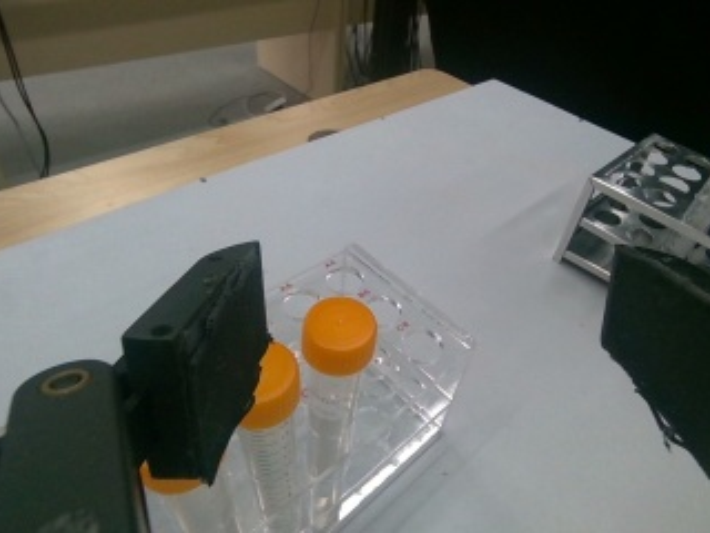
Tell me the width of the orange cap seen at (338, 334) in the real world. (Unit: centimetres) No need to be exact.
Roughly 2 centimetres.
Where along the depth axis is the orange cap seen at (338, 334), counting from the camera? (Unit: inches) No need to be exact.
I'd estimate 5 inches.
